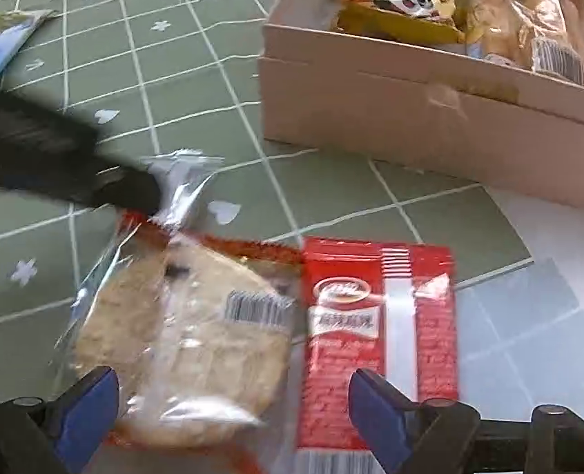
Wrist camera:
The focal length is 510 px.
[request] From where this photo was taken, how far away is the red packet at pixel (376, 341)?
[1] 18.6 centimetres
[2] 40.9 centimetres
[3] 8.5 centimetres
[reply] 1
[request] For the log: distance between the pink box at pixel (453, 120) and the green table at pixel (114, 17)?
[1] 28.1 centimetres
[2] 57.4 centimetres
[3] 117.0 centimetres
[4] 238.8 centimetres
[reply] 1
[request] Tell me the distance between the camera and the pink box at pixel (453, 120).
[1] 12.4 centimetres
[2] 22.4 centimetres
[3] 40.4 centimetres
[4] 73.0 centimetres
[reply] 2
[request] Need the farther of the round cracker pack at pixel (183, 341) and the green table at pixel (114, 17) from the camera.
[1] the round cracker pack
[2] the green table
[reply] 2
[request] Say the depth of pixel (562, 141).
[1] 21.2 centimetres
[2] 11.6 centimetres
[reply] 1
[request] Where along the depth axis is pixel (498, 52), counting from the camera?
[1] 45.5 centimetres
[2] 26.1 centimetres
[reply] 2
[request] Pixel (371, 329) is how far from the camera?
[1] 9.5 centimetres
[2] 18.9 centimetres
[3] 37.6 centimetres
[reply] 2
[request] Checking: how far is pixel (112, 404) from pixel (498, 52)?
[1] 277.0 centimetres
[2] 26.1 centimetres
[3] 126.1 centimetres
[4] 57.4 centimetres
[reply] 2
